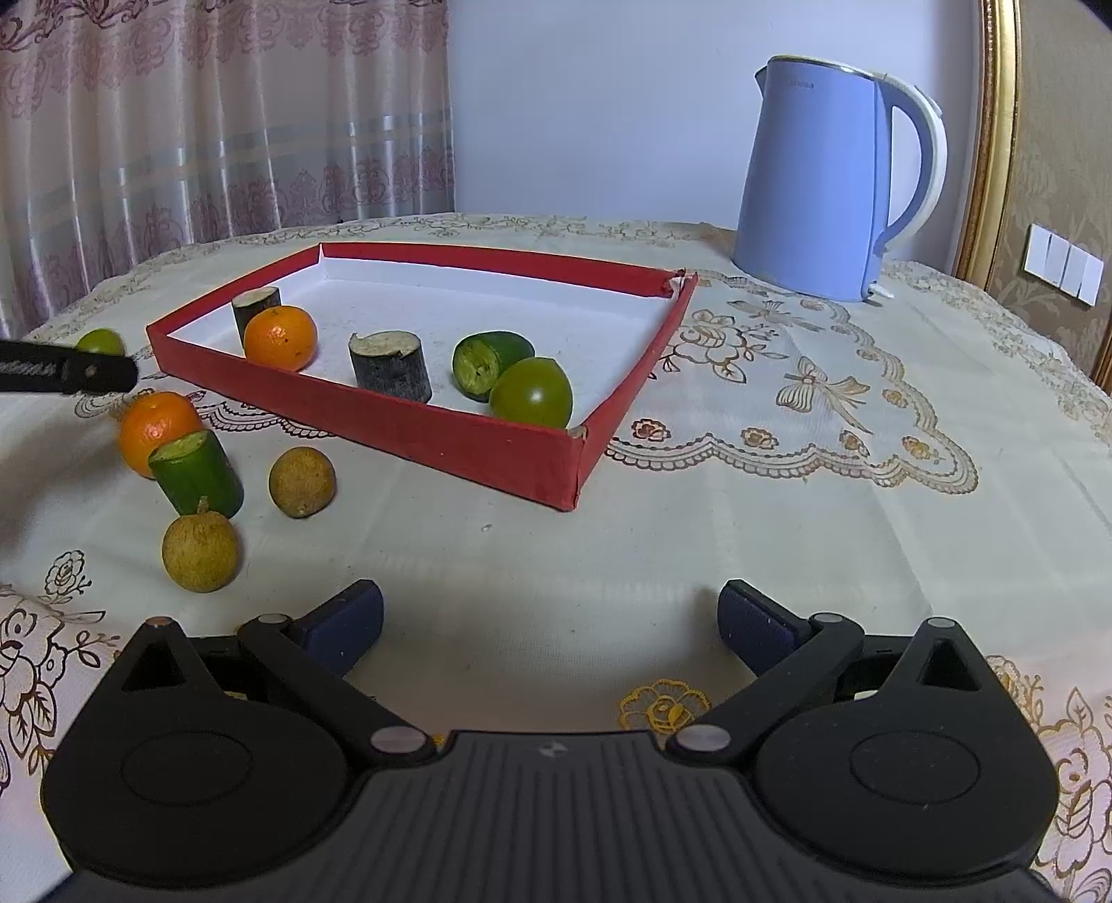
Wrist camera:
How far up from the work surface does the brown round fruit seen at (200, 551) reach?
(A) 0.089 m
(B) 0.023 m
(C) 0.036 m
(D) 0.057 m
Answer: (B) 0.023 m
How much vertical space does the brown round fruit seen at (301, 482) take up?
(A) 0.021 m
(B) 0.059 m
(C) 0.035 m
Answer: (A) 0.021 m
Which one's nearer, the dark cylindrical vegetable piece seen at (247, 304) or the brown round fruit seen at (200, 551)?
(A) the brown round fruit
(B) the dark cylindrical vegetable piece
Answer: (A) the brown round fruit
